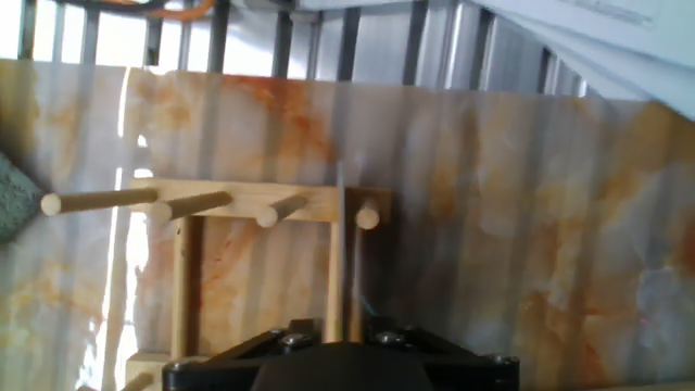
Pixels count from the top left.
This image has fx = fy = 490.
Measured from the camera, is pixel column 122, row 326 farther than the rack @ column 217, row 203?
yes

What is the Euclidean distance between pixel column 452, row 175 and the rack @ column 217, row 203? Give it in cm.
13.9 cm

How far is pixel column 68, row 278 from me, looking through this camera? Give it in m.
0.313 m

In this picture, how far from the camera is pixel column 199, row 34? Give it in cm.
30.0 cm

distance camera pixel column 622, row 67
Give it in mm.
285 mm

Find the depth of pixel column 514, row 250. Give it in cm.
29.9 cm

